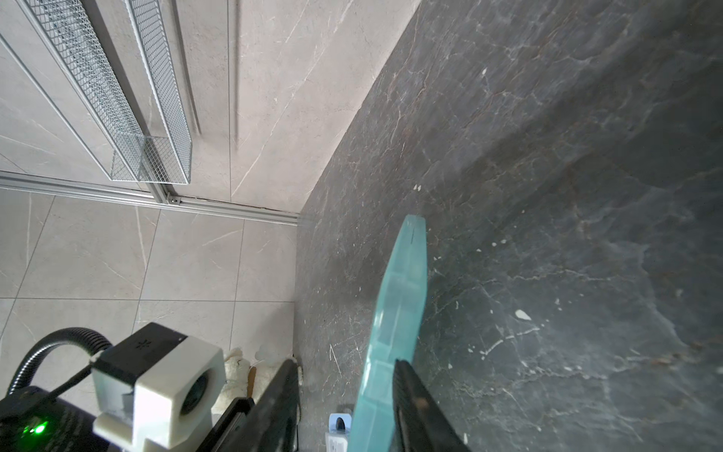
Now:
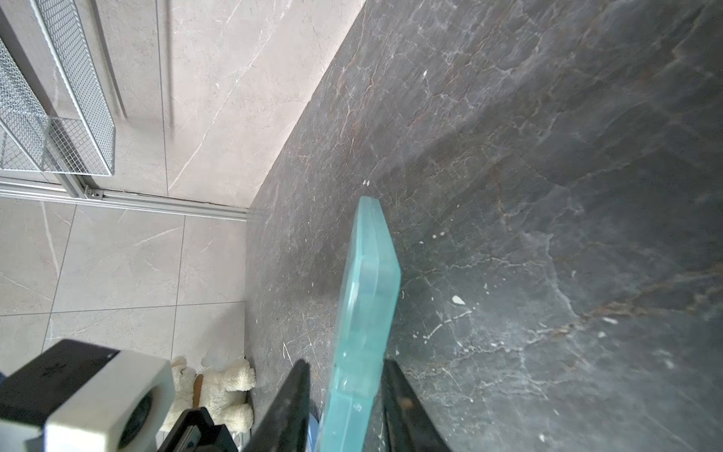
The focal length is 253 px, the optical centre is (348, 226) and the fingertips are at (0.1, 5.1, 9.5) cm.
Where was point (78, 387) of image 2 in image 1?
[157, 360]
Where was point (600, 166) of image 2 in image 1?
[717, 164]
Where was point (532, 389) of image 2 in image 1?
[620, 426]
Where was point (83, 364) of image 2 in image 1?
[162, 343]
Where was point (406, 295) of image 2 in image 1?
[461, 305]
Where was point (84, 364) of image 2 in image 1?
[163, 343]
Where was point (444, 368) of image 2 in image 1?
[505, 389]
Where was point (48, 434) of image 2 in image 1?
[136, 392]
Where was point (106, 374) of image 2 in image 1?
[176, 353]
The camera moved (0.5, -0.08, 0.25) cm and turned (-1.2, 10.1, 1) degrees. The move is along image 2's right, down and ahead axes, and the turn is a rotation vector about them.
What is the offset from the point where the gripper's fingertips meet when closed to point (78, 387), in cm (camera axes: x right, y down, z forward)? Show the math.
Match in image 1: (157, 360)
Lens distortion: small
With the camera's turn undone = (157, 360) rotated by (1.2, -10.1, -1) degrees = (81, 380)
Parallax in y = 380 - 387 = -7 px, too small to triangulate
Depth by eye ~ 8.8 cm
Right of the camera ~ -9.4 cm
Down from the camera ~ 5.2 cm
Offset = (right, down, depth) - fingertips = (-9.4, 5.2, 8.8) - (0.1, 5.1, 9.5) = (-9.5, 0.1, -0.7) cm
Would the fingertips close on that exact spot? no
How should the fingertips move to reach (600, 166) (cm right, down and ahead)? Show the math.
Match in image 1: (717, 164)
Lens distortion: small
With the camera's turn undone = (717, 164) rotated by (1.2, -10.1, -1) degrees = (606, 166)
Parallax in x = 606 - 600 = 6 px, too small to triangulate
Depth by eye ~ 12.3 cm
Right of the camera ~ 12.3 cm
Down from the camera ~ -2.7 cm
Offset = (right, down, depth) - fingertips = (12.3, -2.7, 12.3) - (0.1, 5.1, 9.5) = (12.2, -7.8, 2.8) cm
Would the fingertips close on that exact spot? no
